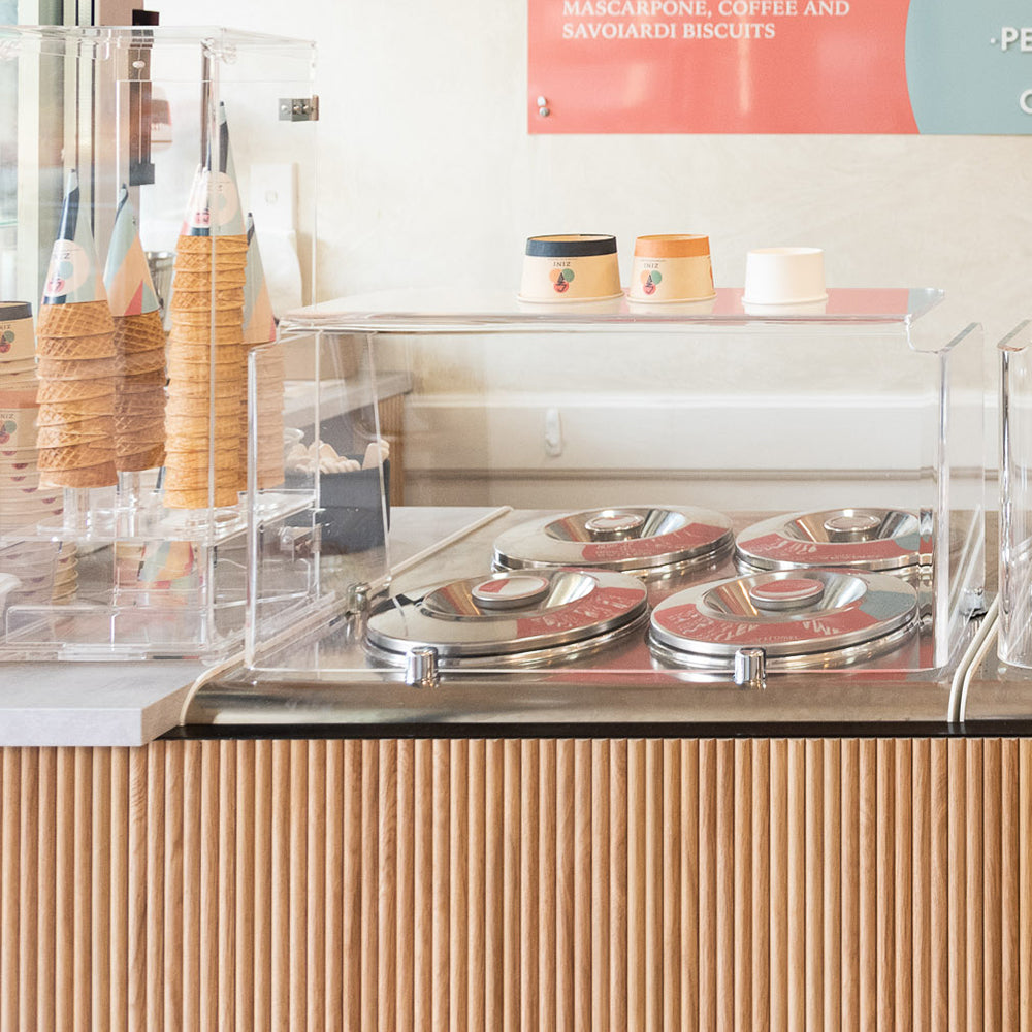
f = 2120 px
<question>Roughly how long would you say the clear acrylic display case seen at [617, 464] is in m? Roughly is fine.</question>
<answer>approximately 0.6 m</answer>
<question>i need the depth for the round stainless steel lid seen at [509, 625]
Answer in m. Roughly is fine.</question>
<answer>approximately 1.6 m</answer>
